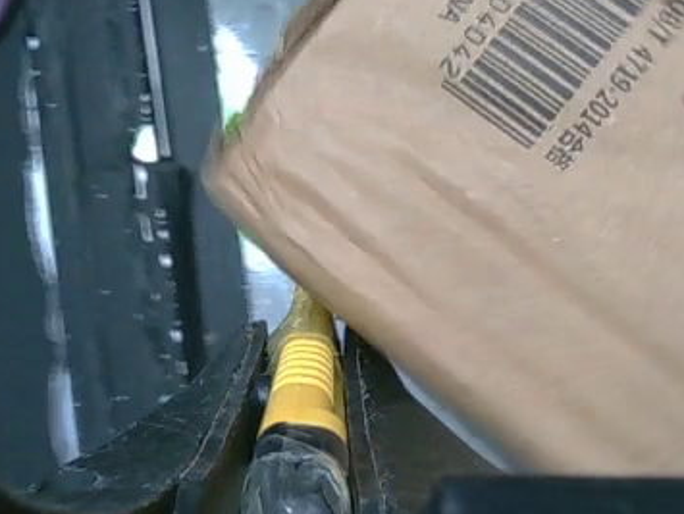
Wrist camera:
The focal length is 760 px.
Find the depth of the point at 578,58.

10.9 centimetres.

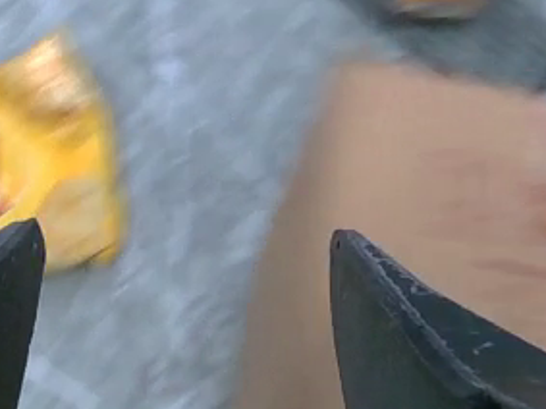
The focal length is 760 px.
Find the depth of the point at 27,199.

47.8 centimetres.

